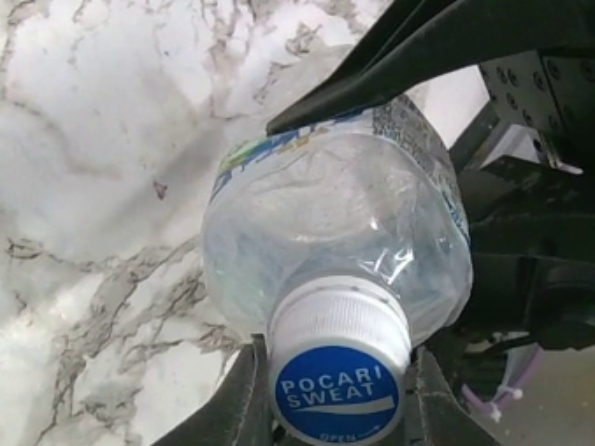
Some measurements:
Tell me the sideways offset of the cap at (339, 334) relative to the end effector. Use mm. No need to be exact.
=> 1 millimetre left
